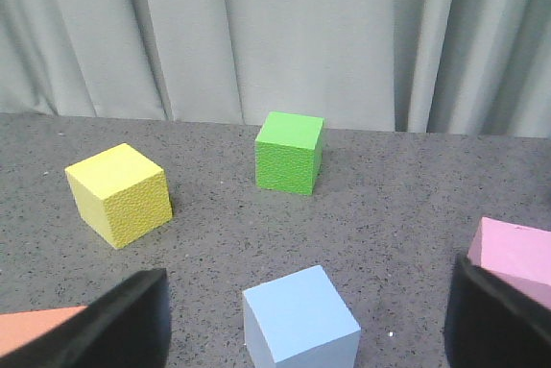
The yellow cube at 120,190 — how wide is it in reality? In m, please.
0.089 m
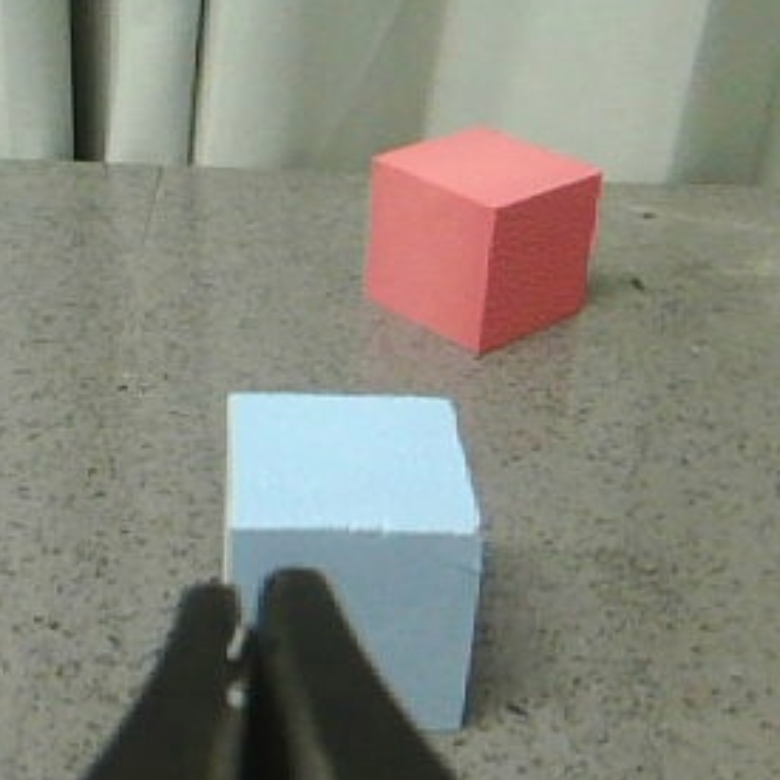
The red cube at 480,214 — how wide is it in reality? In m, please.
0.084 m
